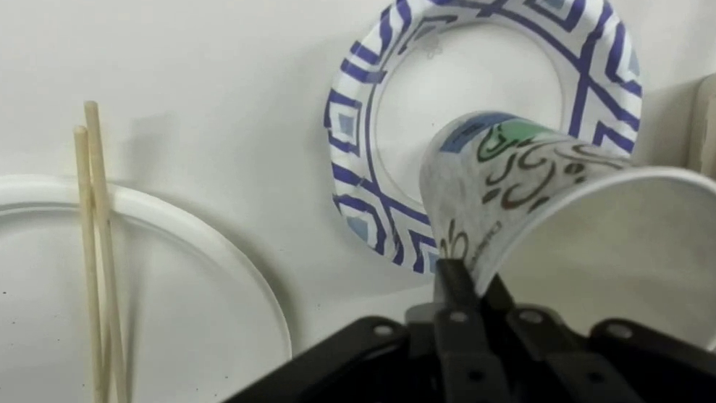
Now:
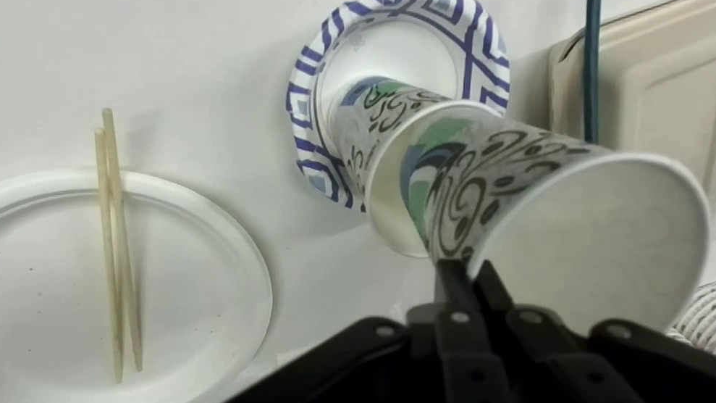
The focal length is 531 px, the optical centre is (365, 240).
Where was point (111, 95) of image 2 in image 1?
[110, 89]
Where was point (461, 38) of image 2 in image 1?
[576, 51]
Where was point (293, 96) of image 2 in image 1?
[334, 107]
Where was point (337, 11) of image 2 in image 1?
out of view
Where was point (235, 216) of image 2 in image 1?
[255, 257]
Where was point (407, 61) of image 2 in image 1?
[498, 79]
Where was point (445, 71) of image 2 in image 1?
[548, 97]
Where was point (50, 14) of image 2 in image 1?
out of view
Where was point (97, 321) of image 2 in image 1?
[78, 365]
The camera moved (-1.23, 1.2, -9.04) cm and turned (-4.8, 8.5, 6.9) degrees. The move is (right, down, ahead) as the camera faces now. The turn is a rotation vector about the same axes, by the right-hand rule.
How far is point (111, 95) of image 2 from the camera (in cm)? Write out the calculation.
Match in image 1: (110, 89)
Lens distortion: small
With the camera's turn undone = (110, 89) rotated by (4.8, -8.5, -6.9) degrees = (-26, 64)
Parallax in x = -26 - 111 = -137 px
Pixels from centre = -26 - 365 = -391 px
Depth = (focal length * move right - pixels from centre * move ahead) / parallax = (531 * (-1.23) - (-391) * (-9.04)) / (-137) = (-653.13 - 3534.64) / (-137) = -4187.77 / (-137) = 30.6 cm
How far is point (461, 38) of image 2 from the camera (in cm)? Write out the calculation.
Match in image 1: (576, 51)
Lens distortion: small
With the camera's turn undone = (576, 51) rotated by (4.8, -8.5, -6.9) degrees = (469, -11)
Parallax in y = -11 - 38 = -49 px
Pixels from centre = -11 - 240 = -251 px
Depth = (focal length * move down - pixels from centre * move ahead) / parallax = (531 * 1.2 - (-251) * (-9.04)) / (-49) = (637.2 - 2269.04) / (-49) = -1631.84 / (-49) = 33.3 cm
